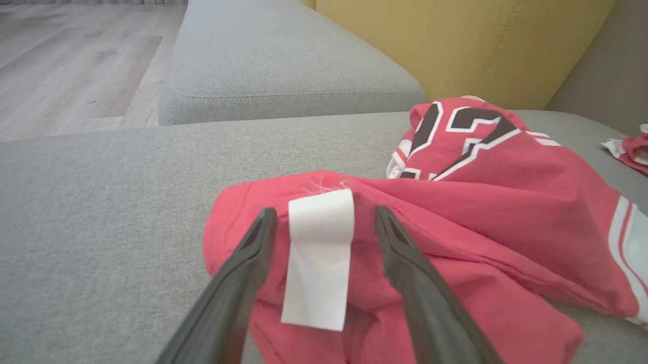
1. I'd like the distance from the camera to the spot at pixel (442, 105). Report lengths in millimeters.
Its depth is about 164 millimeters.
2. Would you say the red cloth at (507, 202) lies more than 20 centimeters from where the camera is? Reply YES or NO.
NO
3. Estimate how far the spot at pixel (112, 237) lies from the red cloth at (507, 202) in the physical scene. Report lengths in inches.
About 9.0 inches.
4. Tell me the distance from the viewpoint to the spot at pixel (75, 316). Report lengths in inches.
4.6 inches.
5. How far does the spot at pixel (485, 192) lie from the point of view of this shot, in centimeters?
12.6 centimeters, roughly.
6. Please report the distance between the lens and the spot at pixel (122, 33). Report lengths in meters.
Roughly 1.689 meters.
